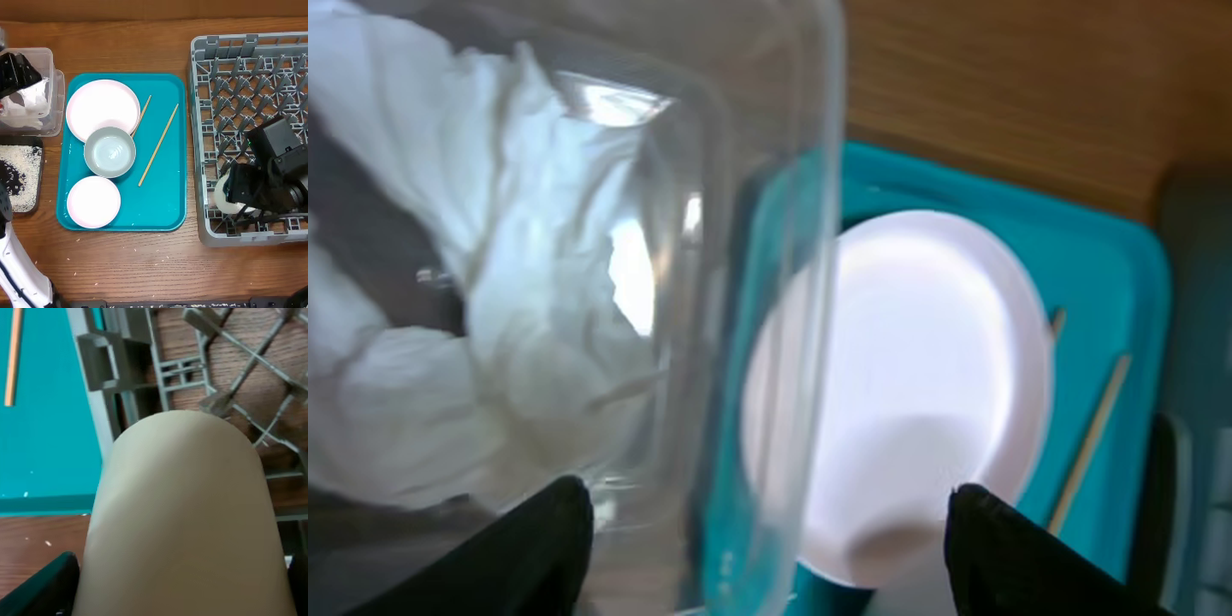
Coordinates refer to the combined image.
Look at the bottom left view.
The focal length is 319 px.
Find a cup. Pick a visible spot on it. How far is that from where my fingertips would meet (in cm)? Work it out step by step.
Where the fingertips would meet: at (182, 571), depth ≈ 9.5 cm
Cup: at (185, 491), depth ≈ 8.5 cm
Forward = object depth - fingertip depth = 8.5 - 9.5 = -1.0 cm
Right of the fingertips ≈ 0.1 cm
Down from the fingertips ≈ -2.5 cm
Distance = √(forward² + right² + down²) = √((-1.0)² + 0.1² + (-2.5)²) = 2.7 cm
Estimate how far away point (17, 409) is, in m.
0.300
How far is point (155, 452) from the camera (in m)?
0.095
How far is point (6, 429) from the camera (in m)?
0.309
